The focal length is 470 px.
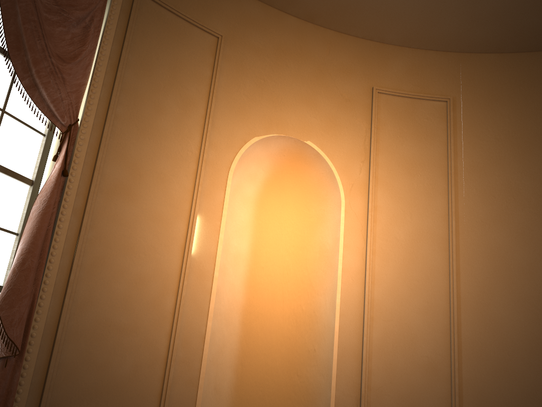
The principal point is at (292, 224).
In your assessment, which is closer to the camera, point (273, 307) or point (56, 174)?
point (56, 174)

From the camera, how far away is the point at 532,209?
3730 mm

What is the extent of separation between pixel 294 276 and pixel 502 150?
2.03 m

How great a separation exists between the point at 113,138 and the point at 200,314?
48.2 inches

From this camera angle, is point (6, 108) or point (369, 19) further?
point (369, 19)

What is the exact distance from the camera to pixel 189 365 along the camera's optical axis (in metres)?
2.92

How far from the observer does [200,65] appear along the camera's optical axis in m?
3.42

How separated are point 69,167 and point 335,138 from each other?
203cm

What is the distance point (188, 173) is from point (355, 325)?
162 centimetres

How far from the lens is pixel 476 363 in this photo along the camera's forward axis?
343cm

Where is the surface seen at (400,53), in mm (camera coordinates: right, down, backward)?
(966, -1535, -4208)

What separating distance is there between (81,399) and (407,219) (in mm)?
2584

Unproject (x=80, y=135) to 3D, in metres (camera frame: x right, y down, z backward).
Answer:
(-1.23, -0.52, -2.73)

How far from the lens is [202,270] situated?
310 centimetres

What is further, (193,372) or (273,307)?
(273,307)

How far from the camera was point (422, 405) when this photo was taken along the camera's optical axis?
11.0 ft

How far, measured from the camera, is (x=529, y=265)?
3.60 meters

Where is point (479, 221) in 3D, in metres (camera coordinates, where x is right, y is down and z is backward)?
(1.49, -0.03, -3.76)

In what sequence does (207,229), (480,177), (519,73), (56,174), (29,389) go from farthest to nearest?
(519,73)
(480,177)
(207,229)
(56,174)
(29,389)

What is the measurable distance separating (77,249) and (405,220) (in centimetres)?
239

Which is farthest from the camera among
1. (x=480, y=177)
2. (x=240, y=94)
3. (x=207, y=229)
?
(x=480, y=177)

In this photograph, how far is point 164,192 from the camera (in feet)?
10.0

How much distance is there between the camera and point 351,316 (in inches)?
136
